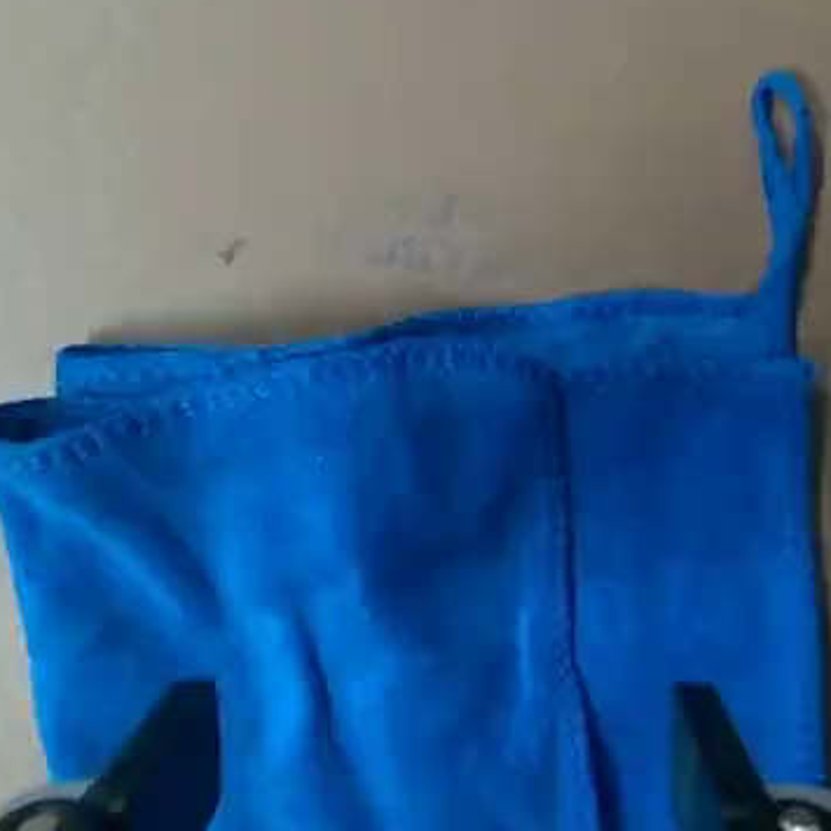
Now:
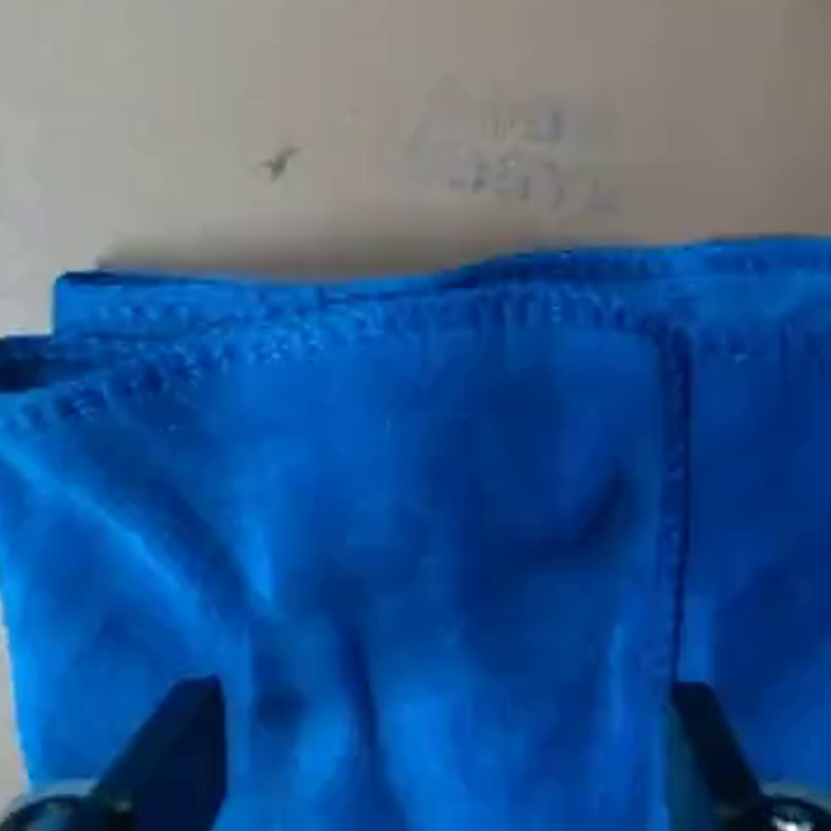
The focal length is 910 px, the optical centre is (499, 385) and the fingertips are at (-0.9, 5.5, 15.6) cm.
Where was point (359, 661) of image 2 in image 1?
[313, 651]
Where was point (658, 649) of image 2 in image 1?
[557, 629]
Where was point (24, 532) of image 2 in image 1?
[37, 556]
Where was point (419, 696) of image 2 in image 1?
[361, 676]
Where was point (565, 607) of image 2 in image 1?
[475, 596]
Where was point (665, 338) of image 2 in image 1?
[540, 375]
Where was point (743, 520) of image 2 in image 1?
[618, 519]
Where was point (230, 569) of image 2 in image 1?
[205, 580]
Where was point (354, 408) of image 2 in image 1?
[293, 443]
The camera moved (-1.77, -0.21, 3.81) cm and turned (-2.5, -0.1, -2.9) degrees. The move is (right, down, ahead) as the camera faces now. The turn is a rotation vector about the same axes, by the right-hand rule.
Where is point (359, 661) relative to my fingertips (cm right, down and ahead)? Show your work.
Same point in image 1: (313, 651)
Lens distortion: small
Corrected for the turn = (313, 651) rotated by (2.5, 0.1, 2.9) degrees = (305, 599)
Disparity in y = 599 - 661 = -62 px
Pixels from centre = 599 - 385 = 214 px
Depth = (focal length * move down - pixels from centre * move ahead) / disparity = (910 * (-0.21) - 214 * 3.81) / (-62) = (-191.1 - 815.34) / (-62) = -1006.44 / (-62) = 16.2 cm
Right of the camera = (x - centre x) * depth / focal length = (359 - 499) * 16.2 / 910 = -2.5 cm
Down from the camera = (y - centre y) * depth / focal length = (661 - 385) * 16.2 / 910 = 4.9 cm
From the fingertips = (right, down, depth) - fingertips = (-2.5, 4.9, 16.2) - (-0.9, 5.5, 15.6) = (-1.6, -0.6, 0.6) cm
Between the fingers? maybe
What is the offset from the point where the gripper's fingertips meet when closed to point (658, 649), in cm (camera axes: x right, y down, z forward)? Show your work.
Same point in image 1: (557, 629)
Lens distortion: small
Corrected for the turn = (557, 629) rotated by (2.5, 0.1, 2.9) degrees = (547, 590)
Disparity in x = 547 - 658 = -111 px
Pixels from centre = 547 - 499 = 48 px
Depth = (focal length * move right - pixels from centre * move ahead) / disparity = (910 * (-1.77) - 48 * 3.81) / (-111) = (-1610.7 - 182.88) / (-111) = -1793.58 / (-111) = 16.2 cm
Right of the camera = (x - centre x) * depth / focal length = (658 - 499) * 16.2 / 910 = 2.8 cm
Down from the camera = (y - centre y) * depth / focal length = (649 - 385) * 16.2 / 910 = 4.7 cm
From the fingertips = (right, down, depth) - fingertips = (2.8, 4.7, 16.2) - (-0.9, 5.5, 15.6) = (3.7, -0.8, 0.6) cm
Between the fingers? maybe
